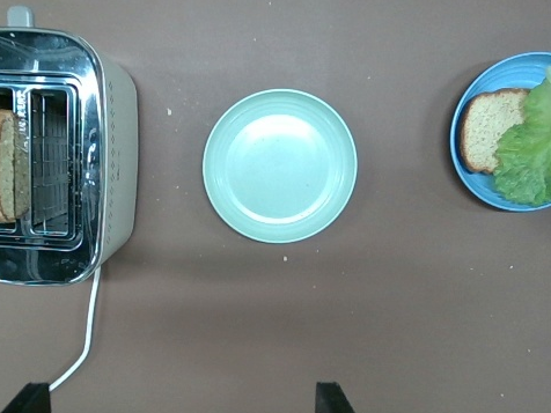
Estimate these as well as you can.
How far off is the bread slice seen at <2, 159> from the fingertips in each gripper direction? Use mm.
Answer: Estimate: 176 millimeters to the left, 98 millimeters up and 239 millimeters forward.
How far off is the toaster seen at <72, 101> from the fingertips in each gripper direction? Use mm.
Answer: Estimate: 122 millimeters to the left, 153 millimeters up and 267 millimeters forward.
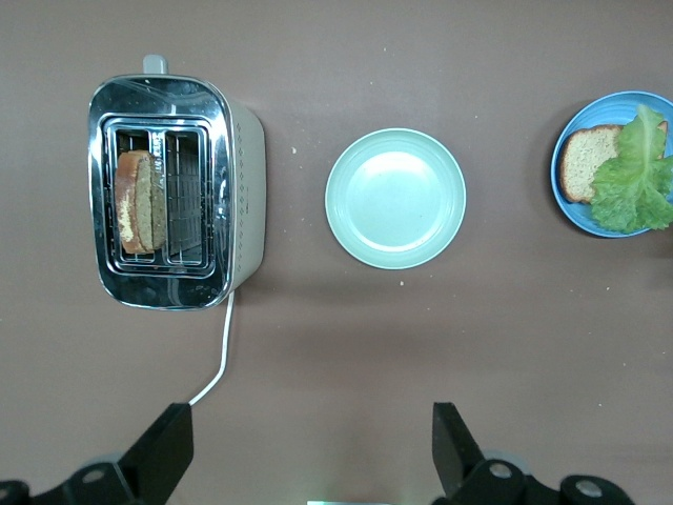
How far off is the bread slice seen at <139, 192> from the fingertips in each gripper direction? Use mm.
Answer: Estimate: 183 millimeters to the left, 105 millimeters up and 236 millimeters forward.
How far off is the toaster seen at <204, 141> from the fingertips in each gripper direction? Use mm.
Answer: Estimate: 129 millimeters to the left, 158 millimeters up and 266 millimeters forward.
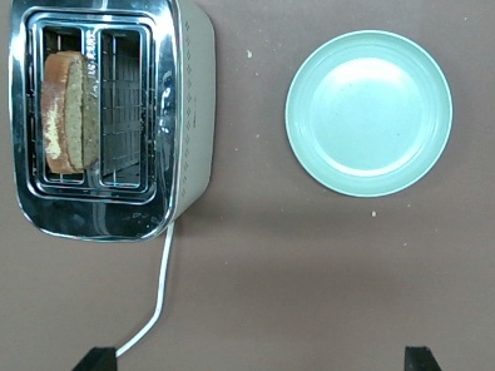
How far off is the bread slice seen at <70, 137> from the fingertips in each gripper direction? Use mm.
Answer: Estimate: 175 millimeters to the left, 71 millimeters up and 244 millimeters forward.
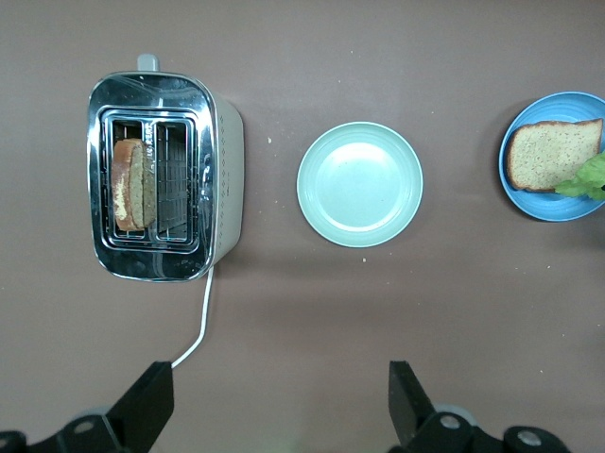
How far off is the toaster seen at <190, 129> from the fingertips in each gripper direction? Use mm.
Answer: Estimate: 122 millimeters to the left, 155 millimeters up and 268 millimeters forward.
